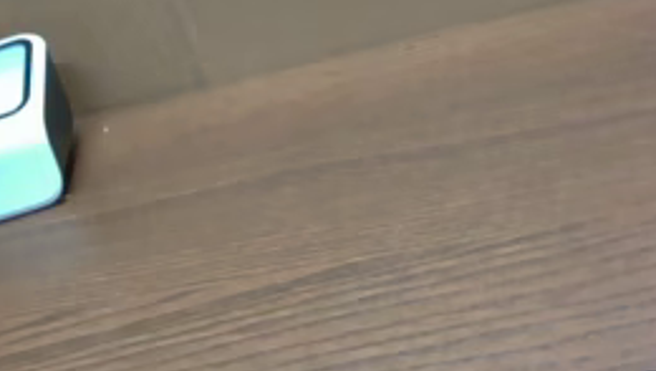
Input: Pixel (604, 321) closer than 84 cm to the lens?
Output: Yes.
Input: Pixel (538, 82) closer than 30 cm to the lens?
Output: No.
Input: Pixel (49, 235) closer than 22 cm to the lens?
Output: No.
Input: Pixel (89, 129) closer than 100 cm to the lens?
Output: Yes.
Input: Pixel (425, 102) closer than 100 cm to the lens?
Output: Yes.
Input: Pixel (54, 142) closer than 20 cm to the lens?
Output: No.
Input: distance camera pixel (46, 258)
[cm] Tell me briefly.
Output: Looks like 49.2 cm.
